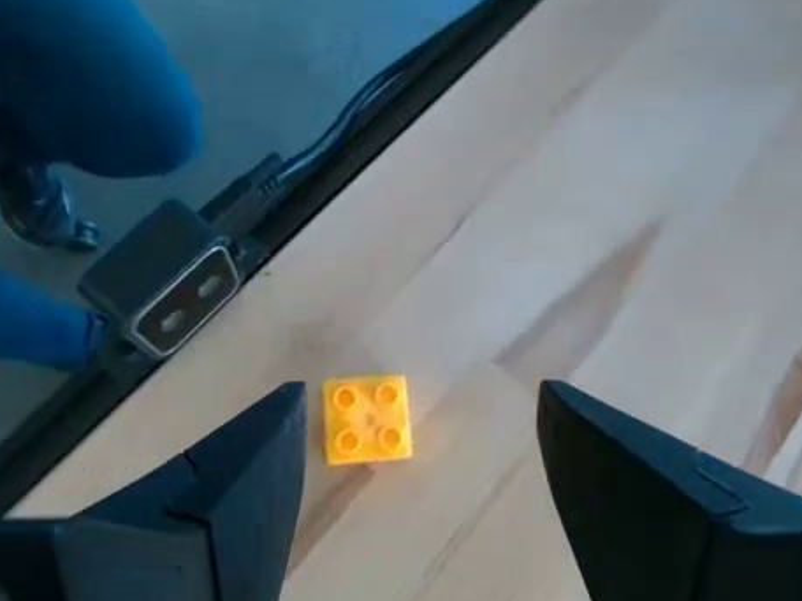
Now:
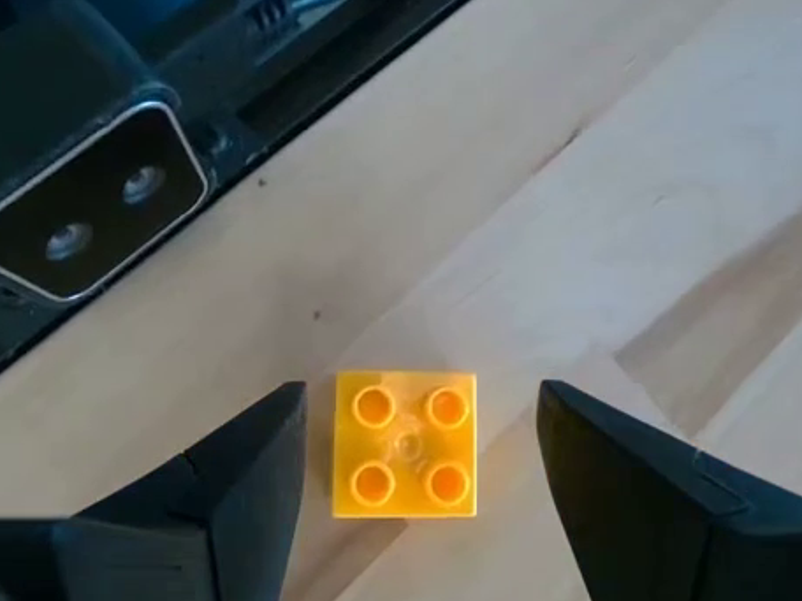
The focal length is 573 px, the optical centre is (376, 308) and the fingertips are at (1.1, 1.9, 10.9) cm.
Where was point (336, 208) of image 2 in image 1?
[315, 284]
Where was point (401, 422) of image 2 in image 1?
[361, 406]
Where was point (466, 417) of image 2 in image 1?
[399, 399]
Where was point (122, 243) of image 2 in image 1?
[195, 318]
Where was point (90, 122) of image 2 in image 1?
[189, 261]
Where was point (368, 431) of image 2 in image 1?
[343, 412]
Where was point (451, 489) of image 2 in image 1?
[394, 441]
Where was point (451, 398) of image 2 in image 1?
[389, 389]
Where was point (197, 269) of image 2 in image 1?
[234, 329]
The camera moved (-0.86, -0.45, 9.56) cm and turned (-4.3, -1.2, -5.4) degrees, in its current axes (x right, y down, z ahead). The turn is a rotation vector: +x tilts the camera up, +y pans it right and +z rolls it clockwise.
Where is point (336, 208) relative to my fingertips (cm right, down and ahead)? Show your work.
In image 1: (315, 284)
Lens distortion: small
Without the rotation = (315, 284) rotated by (4.3, 1.2, 5.4) degrees = (331, 236)
Parallax in y = 236 - 208 = 28 px
Pixels from centre = 236 - 308 = -72 px
Depth = (focal length · move down - pixels from centre · move ahead) / parallax = (573 · (-0.45) - (-72) · 9.56) / 28 = (-257.85 - (-688.32)) / 28 = 430.47 / 28 = 15.4 cm
Right of the camera = (x - centre x) · depth / focal length = (336 - 376) · 15.4 / 573 = -1.1 cm
Down from the camera = (y - centre y) · depth / focal length = (208 - 308) · 15.4 / 573 = -2.7 cm
Offset = (right, down, depth) - fingertips = (-1.1, -2.7, 15.4) - (1.1, 1.9, 10.9) = (-2.2, -4.6, 4.5) cm
Between the fingers? no
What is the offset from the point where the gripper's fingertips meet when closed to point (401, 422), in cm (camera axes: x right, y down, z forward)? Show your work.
In image 1: (361, 406)
Lens distortion: small
Without the rotation = (361, 406) rotated by (4.3, 1.2, 5.4) degrees = (366, 361)
Parallax in y = 361 - 422 = -61 px
Pixels from centre = 361 - 308 = 53 px
Depth = (focal length · move down - pixels from centre · move ahead) / parallax = (573 · (-0.45) - 53 · 9.56) / (-61) = (-257.85 - 506.68) / (-61) = -764.53 / (-61) = 12.5 cm
Right of the camera = (x - centre x) · depth / focal length = (401 - 376) · 12.5 / 573 = 0.5 cm
Down from the camera = (y - centre y) · depth / focal length = (422 - 308) · 12.5 / 573 = 2.5 cm
Offset = (right, down, depth) - fingertips = (0.5, 2.5, 12.5) - (1.1, 1.9, 10.9) = (-0.6, 0.6, 1.6) cm
Between the fingers? maybe
